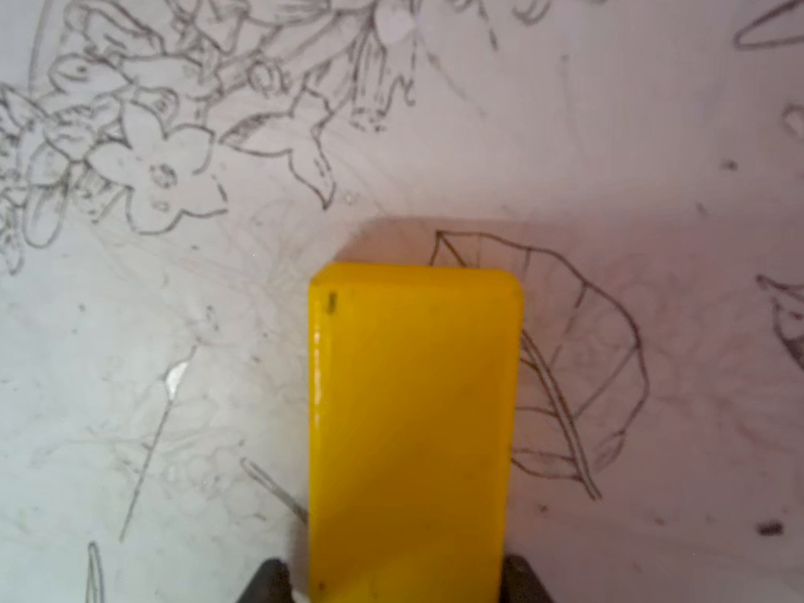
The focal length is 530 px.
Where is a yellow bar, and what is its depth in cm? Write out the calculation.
Position in the image: (412, 331)
Endpoints: (310, 516), (504, 516)
Size in the image = 504 − 310 = 194 px
True size ≈ 2.9 cm
Depth = focal length × true size / size in the image = 530 × 2.9 / 194 = 7.9 cm
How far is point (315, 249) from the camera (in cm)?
8.8
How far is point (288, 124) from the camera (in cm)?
8.4
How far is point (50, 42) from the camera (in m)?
0.09
